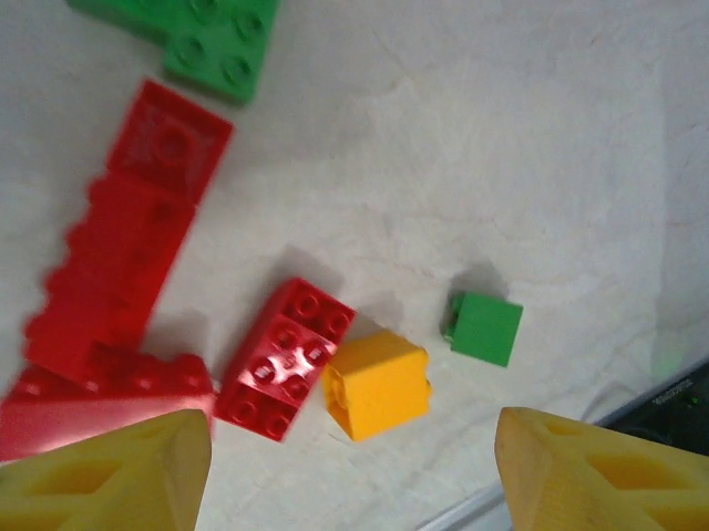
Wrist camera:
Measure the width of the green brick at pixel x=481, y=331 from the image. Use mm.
Best guess: 32 mm.
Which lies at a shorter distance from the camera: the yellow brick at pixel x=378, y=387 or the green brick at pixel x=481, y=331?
The yellow brick.
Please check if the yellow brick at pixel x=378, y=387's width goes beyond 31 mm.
yes
